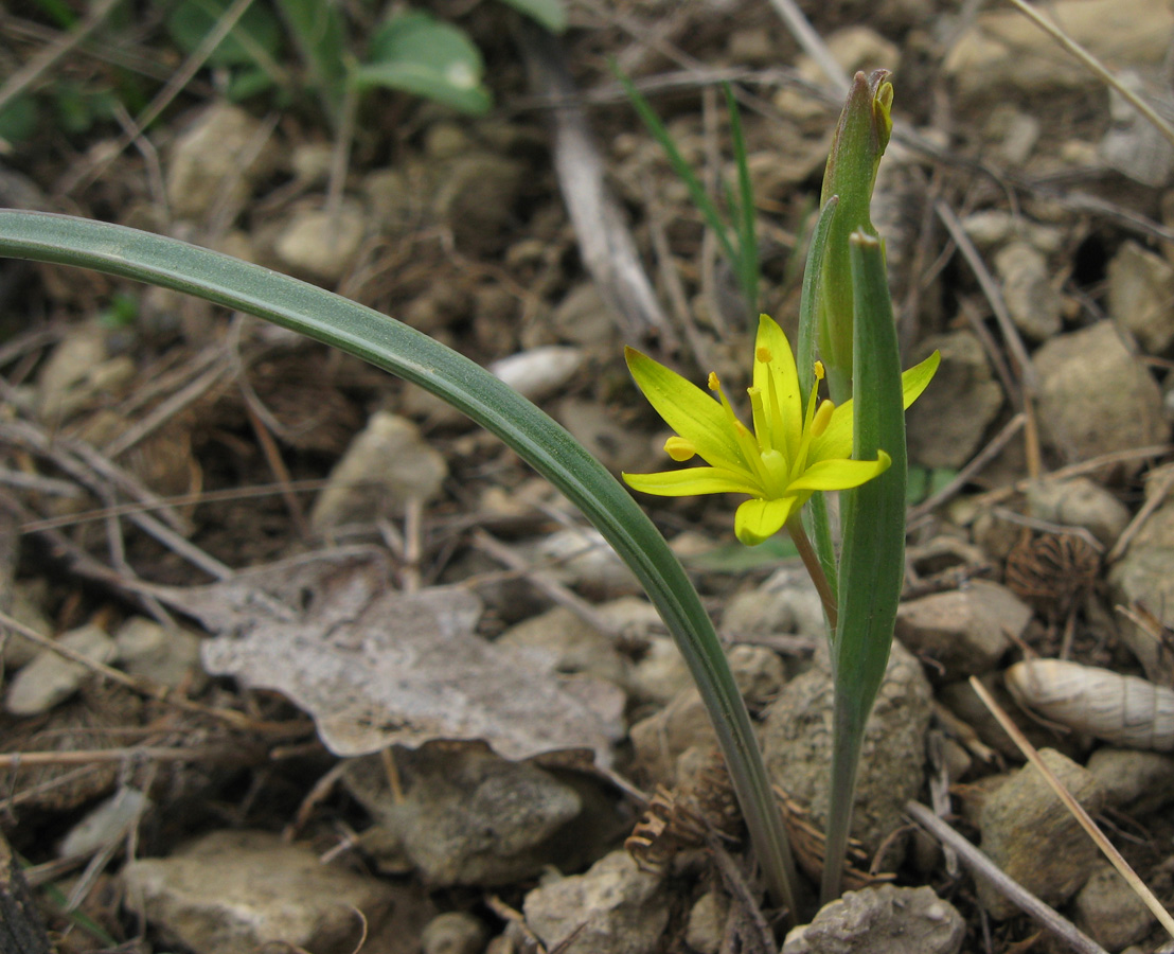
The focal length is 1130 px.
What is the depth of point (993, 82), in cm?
15.2
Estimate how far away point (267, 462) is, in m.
0.144
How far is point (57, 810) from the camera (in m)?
0.110
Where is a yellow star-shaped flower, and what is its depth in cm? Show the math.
Location: (769, 446)
Edge pixels: (623, 475), (912, 402)
Apparent size = √((912 - 623)² + (475 - 402)²) = 298 px
Physical size ≈ 2.1 cm
Distance from the camera = focal length · physical size / apparent size = 1130 · 2.1 / 298 = 8.0 cm
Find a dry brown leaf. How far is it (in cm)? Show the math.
Location: (392, 660)
Edge pixels: (153, 589), (621, 735)
Apparent size = √((621 - 153)² + (735 - 589)²) = 490 px
Physical size ≈ 4.9 cm
Distance from the camera = focal length · physical size / apparent size = 1130 · 4.9 / 490 = 11.3 cm
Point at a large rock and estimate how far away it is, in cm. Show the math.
Location: (474, 815)
Edge pixels: (347, 784), (609, 834)
Apparent size = √((609 - 347)² + (834 - 784)²) = 267 px
Physical size ≈ 2.4 cm
Distance from the camera = focal length · physical size / apparent size = 1130 · 2.4 / 267 = 10.2 cm
